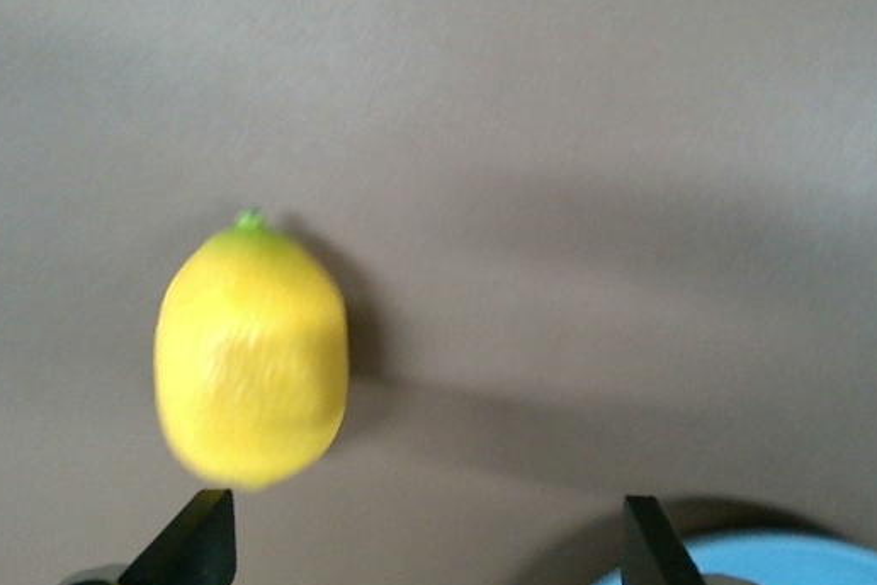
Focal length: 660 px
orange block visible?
No
